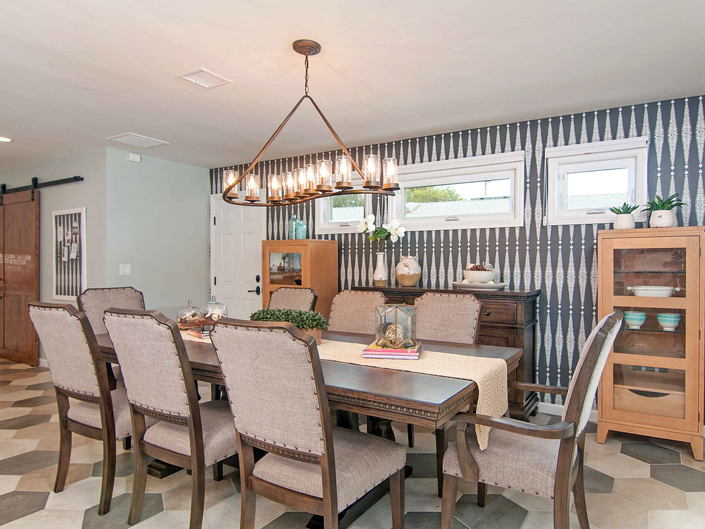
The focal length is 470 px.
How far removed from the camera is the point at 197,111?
142 inches

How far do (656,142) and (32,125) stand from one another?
16.5ft

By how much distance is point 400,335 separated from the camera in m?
2.31

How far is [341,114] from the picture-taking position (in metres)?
3.70

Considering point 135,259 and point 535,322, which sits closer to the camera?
point 535,322

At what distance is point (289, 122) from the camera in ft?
12.8

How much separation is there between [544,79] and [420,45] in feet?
3.17

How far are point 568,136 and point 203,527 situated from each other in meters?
3.64

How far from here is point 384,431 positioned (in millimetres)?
2494

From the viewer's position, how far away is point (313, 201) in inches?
202

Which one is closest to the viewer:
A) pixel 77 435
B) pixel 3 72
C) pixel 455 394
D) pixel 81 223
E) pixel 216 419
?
pixel 455 394

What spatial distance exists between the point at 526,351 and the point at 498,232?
3.50 ft

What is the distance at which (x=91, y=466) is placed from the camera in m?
2.84

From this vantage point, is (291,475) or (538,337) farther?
(538,337)

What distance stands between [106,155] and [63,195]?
0.92m

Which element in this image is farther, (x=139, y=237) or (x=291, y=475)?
(x=139, y=237)

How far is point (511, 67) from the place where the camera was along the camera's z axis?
2778 mm

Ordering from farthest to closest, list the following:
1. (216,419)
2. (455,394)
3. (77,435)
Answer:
1. (77,435)
2. (216,419)
3. (455,394)

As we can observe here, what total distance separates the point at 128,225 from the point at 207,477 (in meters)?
3.28

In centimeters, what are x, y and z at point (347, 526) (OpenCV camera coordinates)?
(-2, 121, 215)

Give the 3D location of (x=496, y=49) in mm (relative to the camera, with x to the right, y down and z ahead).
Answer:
(788, -1177, 2548)

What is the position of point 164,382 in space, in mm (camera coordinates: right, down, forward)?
(-782, 492, 1961)

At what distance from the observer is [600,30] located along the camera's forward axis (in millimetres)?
2328
